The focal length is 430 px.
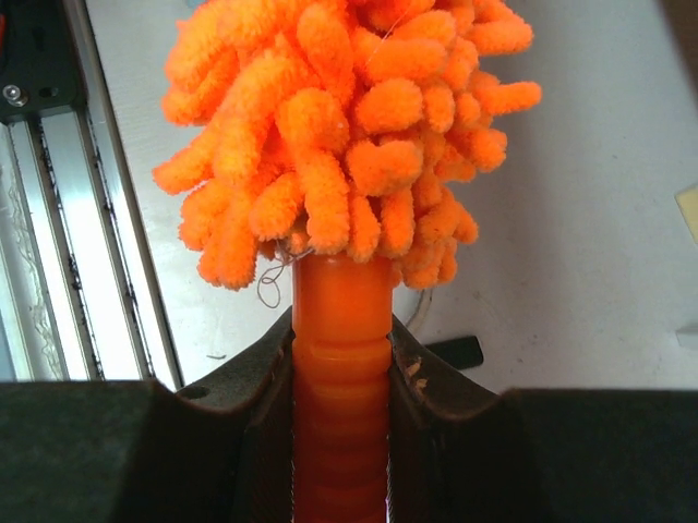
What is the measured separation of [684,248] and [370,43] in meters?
0.34

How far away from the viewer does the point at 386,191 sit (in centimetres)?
8.6

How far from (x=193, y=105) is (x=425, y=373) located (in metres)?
0.07

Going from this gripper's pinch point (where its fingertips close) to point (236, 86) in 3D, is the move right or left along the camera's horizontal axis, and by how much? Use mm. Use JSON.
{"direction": "left", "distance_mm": 19}

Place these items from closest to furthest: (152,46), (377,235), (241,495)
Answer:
1. (241,495)
2. (377,235)
3. (152,46)

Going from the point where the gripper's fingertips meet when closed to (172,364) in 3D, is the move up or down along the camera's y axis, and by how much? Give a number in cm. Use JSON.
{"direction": "down", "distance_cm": 4.5}

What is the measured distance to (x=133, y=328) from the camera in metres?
0.27

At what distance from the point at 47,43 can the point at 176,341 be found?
20.5 cm

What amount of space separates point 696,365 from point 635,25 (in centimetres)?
26.3

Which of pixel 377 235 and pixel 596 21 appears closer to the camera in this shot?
pixel 377 235

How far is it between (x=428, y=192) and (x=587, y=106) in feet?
0.97

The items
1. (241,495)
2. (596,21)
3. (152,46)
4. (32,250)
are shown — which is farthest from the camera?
(596,21)

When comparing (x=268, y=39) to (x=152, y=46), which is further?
(x=152, y=46)

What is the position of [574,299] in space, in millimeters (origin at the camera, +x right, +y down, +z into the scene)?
(163, 24, 309)

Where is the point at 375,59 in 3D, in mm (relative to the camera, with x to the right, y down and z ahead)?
(5, -40, 84)

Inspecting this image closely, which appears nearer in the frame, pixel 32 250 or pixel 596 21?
pixel 32 250

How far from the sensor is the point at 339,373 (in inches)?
3.98

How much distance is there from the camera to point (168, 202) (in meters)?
0.28

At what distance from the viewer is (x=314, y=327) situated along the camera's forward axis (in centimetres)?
10.3

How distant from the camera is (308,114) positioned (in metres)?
0.08

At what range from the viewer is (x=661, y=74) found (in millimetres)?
331

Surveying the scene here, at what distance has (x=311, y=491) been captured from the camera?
0.10 metres

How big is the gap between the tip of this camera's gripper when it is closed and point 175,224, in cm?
17.7

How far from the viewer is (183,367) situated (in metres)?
0.27

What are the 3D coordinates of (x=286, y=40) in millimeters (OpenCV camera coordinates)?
(-12, -43, 82)

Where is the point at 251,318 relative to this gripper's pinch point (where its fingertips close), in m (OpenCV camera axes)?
(-0.061, 0.017, 0.132)

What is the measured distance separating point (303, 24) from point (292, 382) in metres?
0.08
